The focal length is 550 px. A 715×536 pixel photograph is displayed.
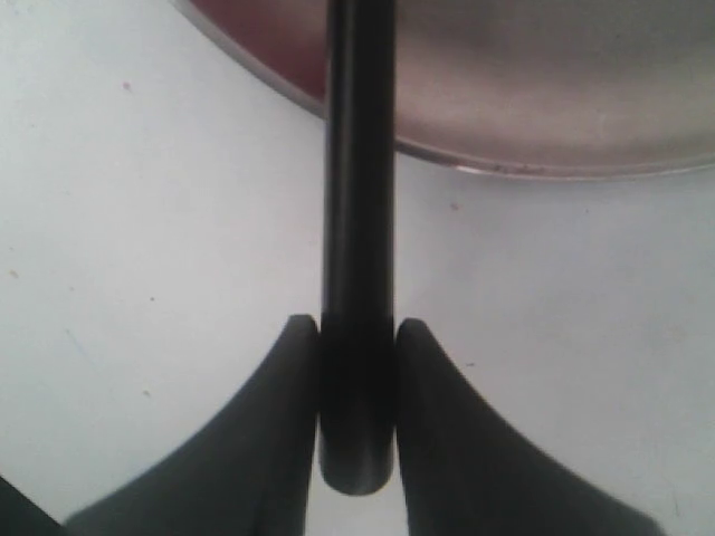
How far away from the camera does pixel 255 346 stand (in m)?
0.182

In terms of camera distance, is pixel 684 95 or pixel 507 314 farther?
pixel 507 314

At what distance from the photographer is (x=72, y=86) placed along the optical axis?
0.557 ft

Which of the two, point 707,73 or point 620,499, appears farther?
point 620,499

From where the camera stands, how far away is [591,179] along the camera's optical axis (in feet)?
0.467

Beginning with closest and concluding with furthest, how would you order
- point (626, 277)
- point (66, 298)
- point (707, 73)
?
point (707, 73) < point (626, 277) < point (66, 298)

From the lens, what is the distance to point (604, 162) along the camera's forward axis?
14.1 centimetres

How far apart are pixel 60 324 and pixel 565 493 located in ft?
0.579

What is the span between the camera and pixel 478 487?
0.064 metres

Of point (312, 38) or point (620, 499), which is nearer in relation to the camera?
point (312, 38)

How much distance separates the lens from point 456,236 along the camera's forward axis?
166mm

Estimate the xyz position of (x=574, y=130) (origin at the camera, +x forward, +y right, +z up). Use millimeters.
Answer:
(142, 56, 29)

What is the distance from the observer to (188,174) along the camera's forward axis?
17.1cm

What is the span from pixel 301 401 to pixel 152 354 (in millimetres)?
117

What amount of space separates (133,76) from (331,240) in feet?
0.319

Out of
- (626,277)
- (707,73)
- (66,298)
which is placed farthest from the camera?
(66,298)

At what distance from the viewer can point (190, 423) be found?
192 millimetres

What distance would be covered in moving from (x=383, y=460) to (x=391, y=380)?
0.073 feet

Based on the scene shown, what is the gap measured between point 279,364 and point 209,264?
0.293 feet

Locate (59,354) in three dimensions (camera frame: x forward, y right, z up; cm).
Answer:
(19.1, -10.2, -3.8)

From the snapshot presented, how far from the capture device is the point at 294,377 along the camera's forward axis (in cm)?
9.1

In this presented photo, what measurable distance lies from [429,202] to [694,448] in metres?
0.112

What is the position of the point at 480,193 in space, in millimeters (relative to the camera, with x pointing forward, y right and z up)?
(162, 37, 14)
